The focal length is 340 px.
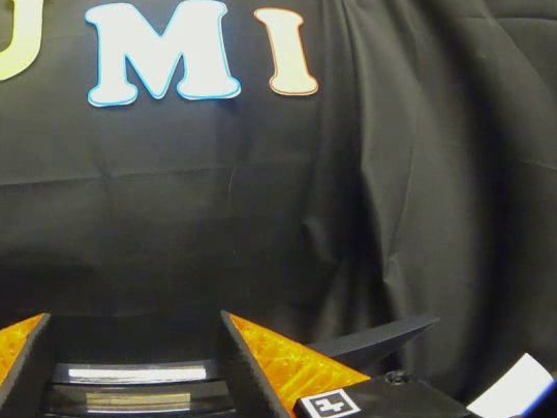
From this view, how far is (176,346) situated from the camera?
0.896m

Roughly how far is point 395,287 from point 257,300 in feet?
1.365

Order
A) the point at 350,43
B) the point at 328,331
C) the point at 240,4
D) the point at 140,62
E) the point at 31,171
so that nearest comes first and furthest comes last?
the point at 31,171 → the point at 140,62 → the point at 240,4 → the point at 350,43 → the point at 328,331

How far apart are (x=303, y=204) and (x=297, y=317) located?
1.489 ft

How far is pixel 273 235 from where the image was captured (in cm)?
96.3

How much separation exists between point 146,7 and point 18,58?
35.4cm

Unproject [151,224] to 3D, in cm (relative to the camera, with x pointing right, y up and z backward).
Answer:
(-30.1, -4.3, -76.8)

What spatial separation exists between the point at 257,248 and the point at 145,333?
41.5 cm

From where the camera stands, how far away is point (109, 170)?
694 mm

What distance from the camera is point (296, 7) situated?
2.907ft

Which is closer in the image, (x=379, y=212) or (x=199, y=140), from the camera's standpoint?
(x=199, y=140)

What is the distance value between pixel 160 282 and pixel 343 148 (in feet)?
2.168

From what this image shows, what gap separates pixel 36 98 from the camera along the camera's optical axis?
58.0 centimetres

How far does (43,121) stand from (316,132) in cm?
73.4

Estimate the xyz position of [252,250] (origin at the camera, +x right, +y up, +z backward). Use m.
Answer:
(-0.068, -0.132, -0.938)

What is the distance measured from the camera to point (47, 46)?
22.33 inches

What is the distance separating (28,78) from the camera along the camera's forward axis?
560 millimetres

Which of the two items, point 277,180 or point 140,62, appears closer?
point 140,62

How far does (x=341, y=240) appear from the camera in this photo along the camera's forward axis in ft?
3.457

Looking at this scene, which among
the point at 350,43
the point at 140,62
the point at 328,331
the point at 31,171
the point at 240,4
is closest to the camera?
the point at 31,171

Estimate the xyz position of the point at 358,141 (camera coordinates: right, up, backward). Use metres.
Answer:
(0.235, 0.206, -0.925)

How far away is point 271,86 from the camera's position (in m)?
0.864

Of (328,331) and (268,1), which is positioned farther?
(328,331)
